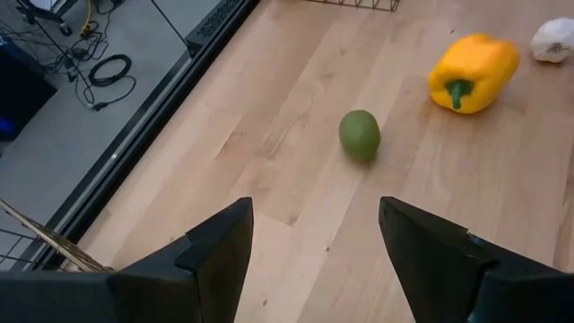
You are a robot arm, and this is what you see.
To line the gripper up with the yellow pepper in its own frame, it must move 4.1 centimetres up.
The distance separating the green round fruit from the fingertips is 22.4 centimetres.
The yellow pepper is positioned to the gripper's right.
The fingertips would draw level with the yellow pepper after a forward move of 21.3 centimetres.
